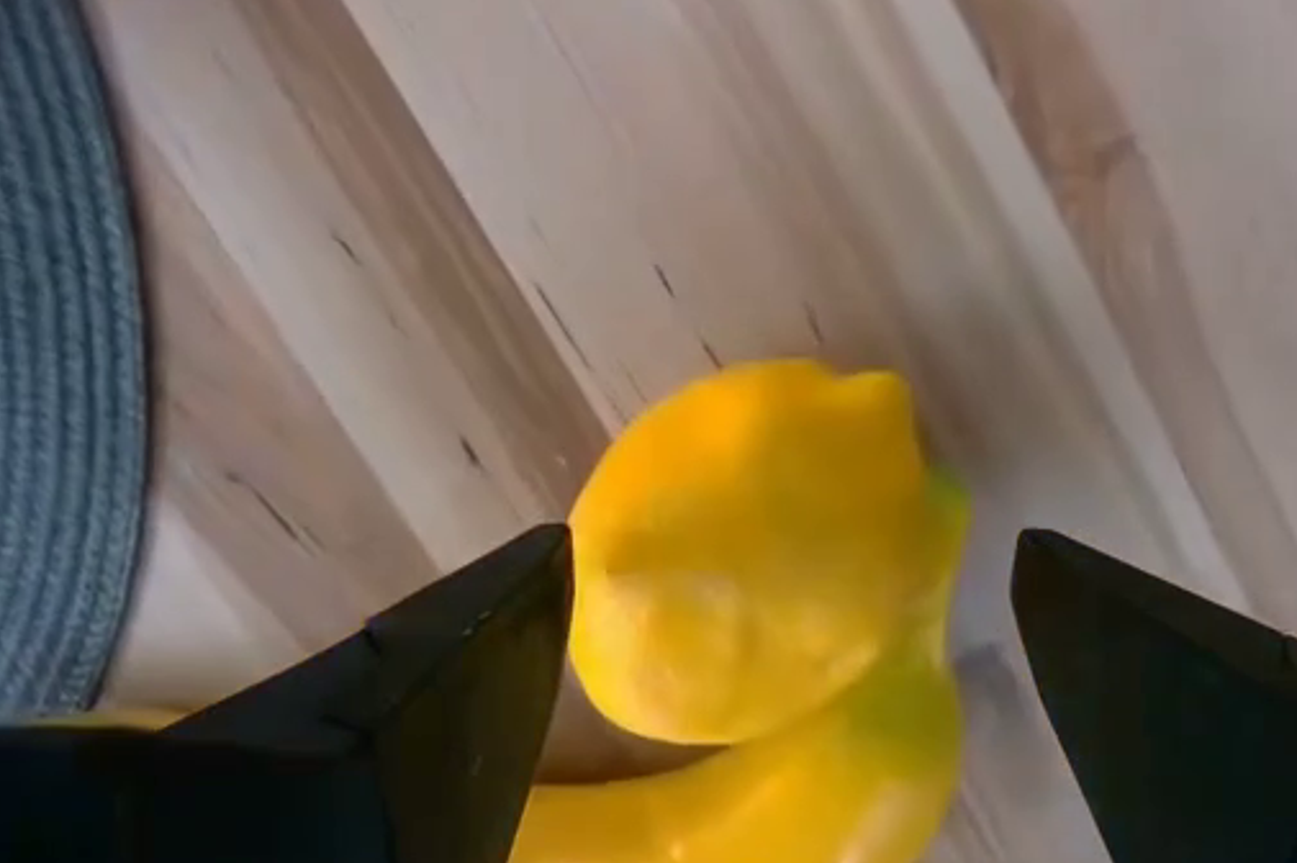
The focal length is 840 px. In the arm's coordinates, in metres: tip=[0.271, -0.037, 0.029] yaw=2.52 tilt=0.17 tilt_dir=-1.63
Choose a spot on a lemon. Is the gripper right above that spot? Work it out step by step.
Lemon: pixel (743, 545)
Going straight down, the gripper lands at: (811, 557)
Gap right in the picture ≈ -0.010 m
Gap up in the picture ≈ 0.002 m
Picture right, in the arm's axes = (cos(yaw), sin(yaw)) = (cos(2.52), sin(2.52)) = (-0.813, 0.582)
Picture up, in the arm's axes = (-sin(yaw), cos(yaw)) = (-0.582, -0.813)
Move = gap right × picture right + gap up × picture up = -0.010 × (-0.813, 0.582) + 0.002 × (-0.582, -0.813) = (0.007, -0.007) m
Target = tip + move = (0.271, -0.037) + (0.007, -0.007) = (0.278, -0.044) m
Length of the move = √(0.007² + (-0.007)²) = 0.010 m
Lined up (within 0.02 m)? 0.010 < 0.02, so yes
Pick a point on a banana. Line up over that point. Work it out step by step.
Banana: pixel (756, 789)
Going straight down, the gripper lands at: (811, 557)
Gap right in the picture ≈ -0.008 m
Gap up in the picture ≈ -0.047 m
Picture right, in the arm's axes = (cos(yaw), sin(yaw)) = (cos(2.52), sin(2.52)) = (-0.813, 0.582)
Picture up, in the arm's axes = (-sin(yaw), cos(yaw)) = (-0.582, -0.813)
Move = gap right × picture right + gap up × picture up = -0.008 × (-0.813, 0.582) + (-0.047) × (-0.582, -0.813) = (0.034, 0.034) m
Target = tip + move = (0.271, -0.037) + (0.034, 0.034) = (0.305, -0.003) m
Length of the move = √(0.034² + 0.034²) = 0.048 m
Lined up before moving (within 0.02 m)? 0.048 ≥ 0.02, so no
